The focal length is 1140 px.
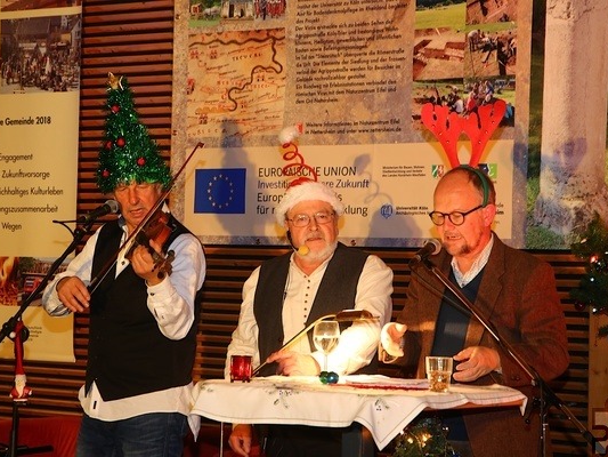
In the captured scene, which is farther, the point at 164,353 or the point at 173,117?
the point at 173,117

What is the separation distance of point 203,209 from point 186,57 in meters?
1.04

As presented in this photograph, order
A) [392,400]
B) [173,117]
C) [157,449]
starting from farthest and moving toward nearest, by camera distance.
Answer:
1. [173,117]
2. [157,449]
3. [392,400]

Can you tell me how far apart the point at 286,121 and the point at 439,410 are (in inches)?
129

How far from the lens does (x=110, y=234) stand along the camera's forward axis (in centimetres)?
561

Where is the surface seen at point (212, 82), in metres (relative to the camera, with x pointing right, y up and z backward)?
(-0.60, 0.96, -7.54)

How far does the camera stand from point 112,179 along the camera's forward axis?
218 inches

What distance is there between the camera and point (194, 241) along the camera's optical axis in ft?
17.6

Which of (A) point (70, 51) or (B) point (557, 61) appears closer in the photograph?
(B) point (557, 61)

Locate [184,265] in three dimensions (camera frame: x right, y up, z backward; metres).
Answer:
(-0.55, -0.17, -5.27)

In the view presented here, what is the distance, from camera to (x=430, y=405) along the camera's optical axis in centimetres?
383

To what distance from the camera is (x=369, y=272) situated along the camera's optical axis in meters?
5.26

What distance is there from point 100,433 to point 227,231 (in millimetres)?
2438

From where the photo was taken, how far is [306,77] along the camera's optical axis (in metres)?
7.23

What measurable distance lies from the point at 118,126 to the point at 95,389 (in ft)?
4.47

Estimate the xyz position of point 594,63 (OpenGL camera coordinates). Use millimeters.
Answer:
(1609, 912, -6312)

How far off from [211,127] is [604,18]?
8.58 feet

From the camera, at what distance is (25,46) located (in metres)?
8.25

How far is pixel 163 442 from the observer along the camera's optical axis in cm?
513

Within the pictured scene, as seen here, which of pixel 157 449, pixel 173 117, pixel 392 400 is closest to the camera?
pixel 392 400

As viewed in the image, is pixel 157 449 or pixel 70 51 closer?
pixel 157 449

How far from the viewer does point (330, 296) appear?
5.25 m

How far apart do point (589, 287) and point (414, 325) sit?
135 centimetres
